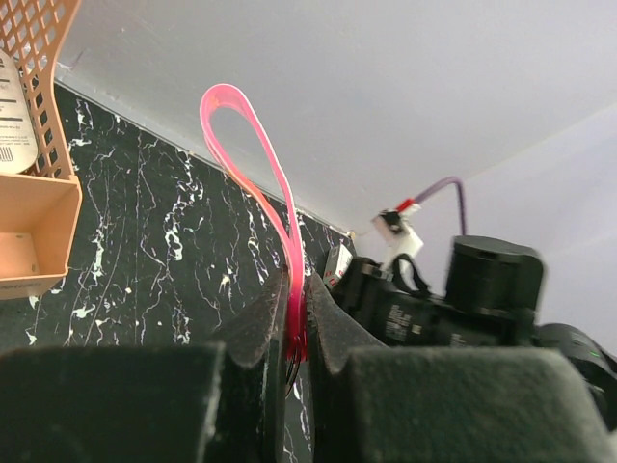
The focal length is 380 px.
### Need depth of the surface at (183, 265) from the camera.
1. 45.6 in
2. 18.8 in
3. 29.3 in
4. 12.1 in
2

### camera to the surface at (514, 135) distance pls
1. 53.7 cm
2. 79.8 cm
2

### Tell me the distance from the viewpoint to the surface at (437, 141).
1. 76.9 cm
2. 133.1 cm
1

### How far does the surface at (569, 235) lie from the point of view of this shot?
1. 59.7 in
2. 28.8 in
2

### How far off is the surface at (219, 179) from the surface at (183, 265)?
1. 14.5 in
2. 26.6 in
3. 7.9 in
3

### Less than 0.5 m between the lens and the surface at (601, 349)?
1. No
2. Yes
2

